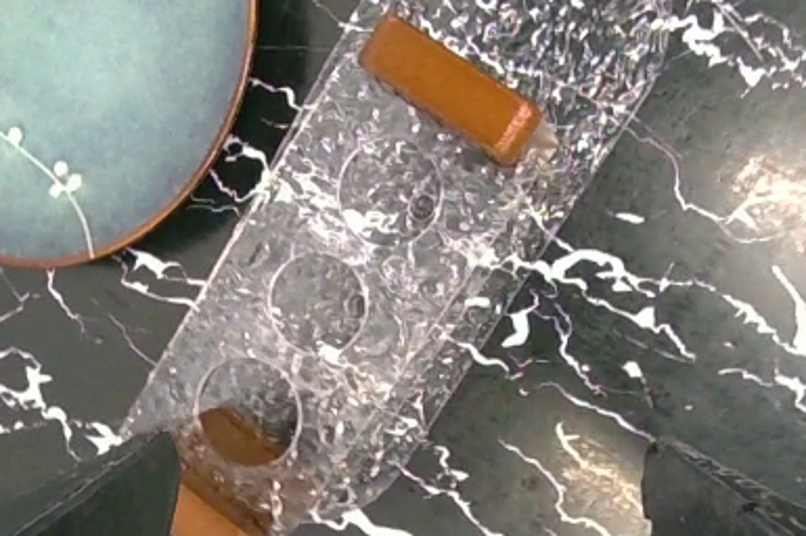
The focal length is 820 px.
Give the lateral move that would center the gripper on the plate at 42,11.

16.7 centimetres to the left

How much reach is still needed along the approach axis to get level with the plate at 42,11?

26.8 centimetres

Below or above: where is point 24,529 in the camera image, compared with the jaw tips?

below

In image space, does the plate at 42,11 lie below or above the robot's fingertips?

above

